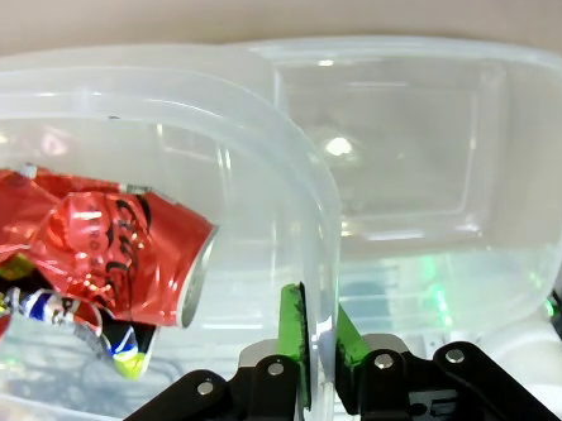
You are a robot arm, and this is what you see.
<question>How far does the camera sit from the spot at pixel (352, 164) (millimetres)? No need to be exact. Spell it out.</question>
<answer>Three hundred sixty-nine millimetres</answer>
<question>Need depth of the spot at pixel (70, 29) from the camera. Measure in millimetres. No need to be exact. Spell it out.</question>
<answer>Three hundred twenty-two millimetres</answer>
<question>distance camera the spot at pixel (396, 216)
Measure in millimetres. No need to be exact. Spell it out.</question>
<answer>Three hundred ninety millimetres</answer>
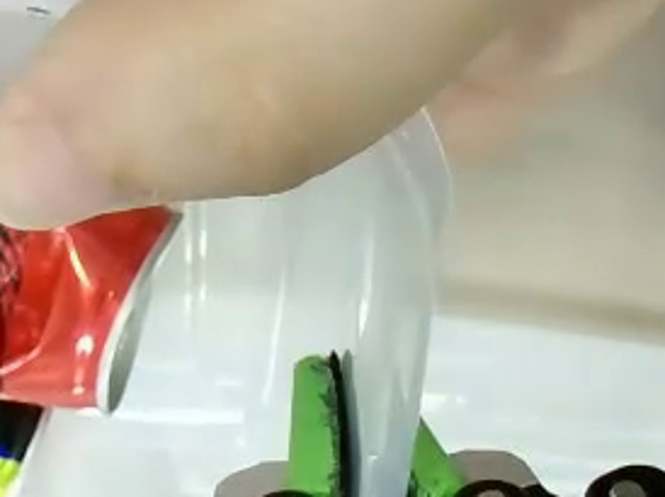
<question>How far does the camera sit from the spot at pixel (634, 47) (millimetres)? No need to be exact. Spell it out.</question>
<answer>Two hundred ninety-two millimetres</answer>
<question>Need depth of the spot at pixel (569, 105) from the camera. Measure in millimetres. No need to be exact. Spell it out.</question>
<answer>Three hundred nine millimetres</answer>
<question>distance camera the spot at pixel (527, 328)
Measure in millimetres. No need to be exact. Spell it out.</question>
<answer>Three hundred eighty-two millimetres</answer>
